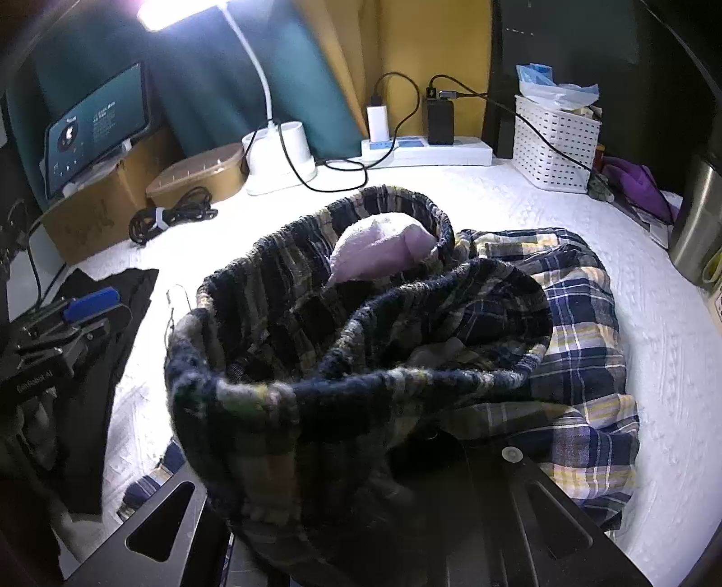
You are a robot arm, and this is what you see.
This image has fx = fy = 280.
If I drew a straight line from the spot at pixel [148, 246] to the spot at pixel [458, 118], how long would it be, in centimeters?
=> Around 48.5 cm.
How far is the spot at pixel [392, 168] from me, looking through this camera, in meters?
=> Approximately 0.342 m.
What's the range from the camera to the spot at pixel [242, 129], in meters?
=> Looks like 0.343 m.
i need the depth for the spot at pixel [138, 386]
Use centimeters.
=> It's 17.1 cm away.
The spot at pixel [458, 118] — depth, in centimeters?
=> The spot at pixel [458, 118] sits about 32.4 cm away.
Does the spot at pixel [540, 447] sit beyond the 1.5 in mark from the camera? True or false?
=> true
